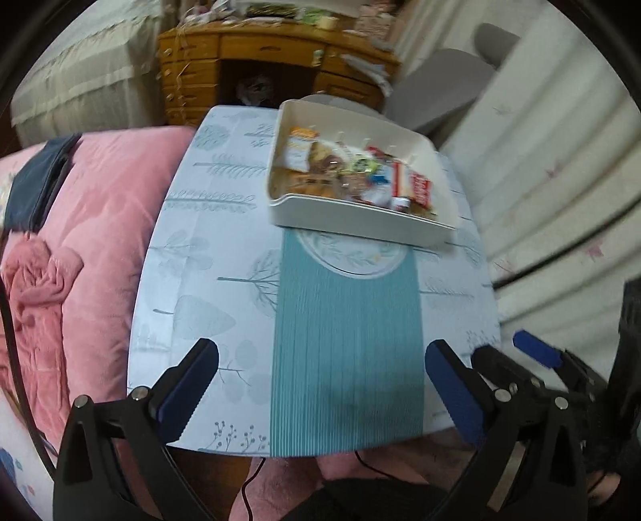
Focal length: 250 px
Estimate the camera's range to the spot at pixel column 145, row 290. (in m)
0.282
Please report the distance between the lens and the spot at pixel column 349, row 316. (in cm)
34.5
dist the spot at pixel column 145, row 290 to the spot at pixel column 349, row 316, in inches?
11.7
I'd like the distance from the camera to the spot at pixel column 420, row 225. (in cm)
35.5
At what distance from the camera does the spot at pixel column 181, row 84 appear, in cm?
85.0
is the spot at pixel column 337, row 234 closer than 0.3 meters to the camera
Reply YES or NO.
NO
